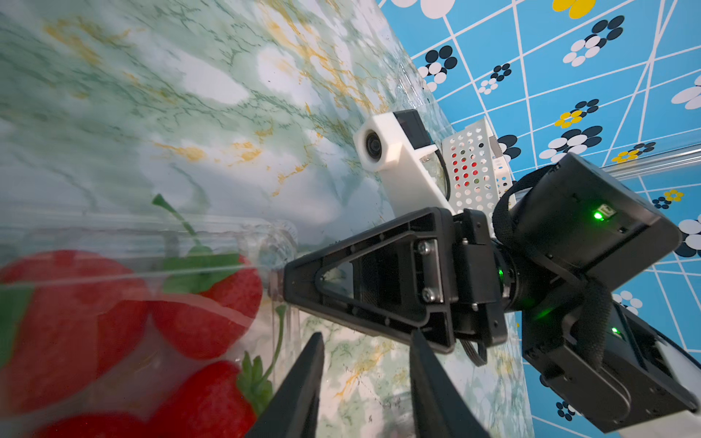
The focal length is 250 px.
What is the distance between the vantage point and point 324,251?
115 mm

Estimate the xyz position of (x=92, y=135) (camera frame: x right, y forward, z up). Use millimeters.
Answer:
(-114, 103, 28)

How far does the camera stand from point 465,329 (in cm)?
12.4

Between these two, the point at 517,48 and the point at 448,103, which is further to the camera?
the point at 448,103

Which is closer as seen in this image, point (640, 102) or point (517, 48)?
point (517, 48)

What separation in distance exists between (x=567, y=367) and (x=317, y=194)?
0.635 feet

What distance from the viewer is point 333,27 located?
25.9cm

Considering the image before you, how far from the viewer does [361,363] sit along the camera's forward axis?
0.639ft

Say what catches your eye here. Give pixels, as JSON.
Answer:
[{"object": "clear container", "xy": [113, 235]}]

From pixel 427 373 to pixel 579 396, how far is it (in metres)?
0.149

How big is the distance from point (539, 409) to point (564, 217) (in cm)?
79.3

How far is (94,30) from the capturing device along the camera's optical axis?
0.110m

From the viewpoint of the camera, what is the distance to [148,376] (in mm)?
100

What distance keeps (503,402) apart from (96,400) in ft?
1.896

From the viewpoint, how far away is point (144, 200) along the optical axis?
0.367 ft

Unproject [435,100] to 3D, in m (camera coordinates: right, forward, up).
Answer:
(0.151, 0.504, 0.203)

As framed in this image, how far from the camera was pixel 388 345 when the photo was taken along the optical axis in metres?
0.226

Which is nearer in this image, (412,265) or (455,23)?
(412,265)
